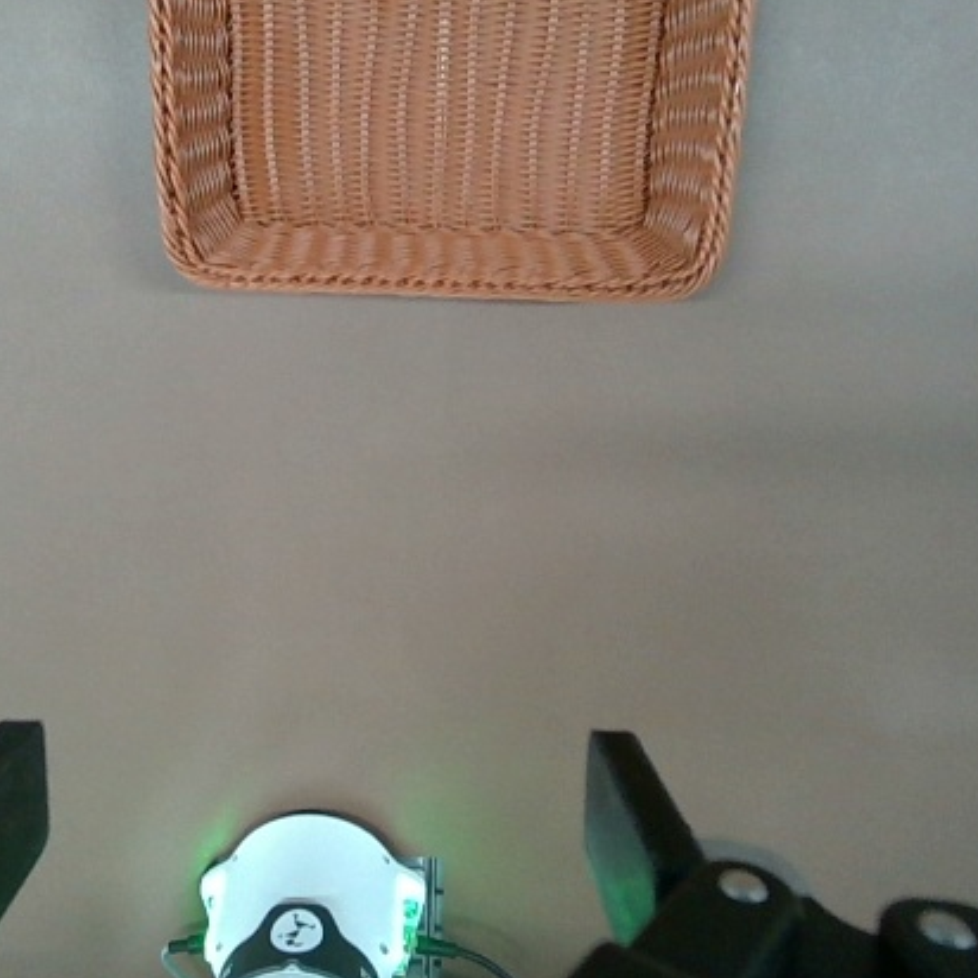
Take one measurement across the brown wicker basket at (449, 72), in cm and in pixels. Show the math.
Physical size: about 34.2 cm
Opposite edges: (155, 75), (744, 75)
Size in pixels = 744 - 155 = 589 px
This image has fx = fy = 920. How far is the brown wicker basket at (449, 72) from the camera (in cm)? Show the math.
Distance from the camera = focal length * physical size / size in pixels = 920 * 34.2 / 589 = 53.4 cm
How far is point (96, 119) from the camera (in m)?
0.605
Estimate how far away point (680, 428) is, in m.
0.654
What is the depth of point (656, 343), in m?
0.637
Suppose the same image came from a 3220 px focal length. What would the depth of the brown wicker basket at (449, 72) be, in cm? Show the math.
Distance from the camera = focal length * physical size / size in pixels = 3220 * 34.2 / 589 = 187.0 cm
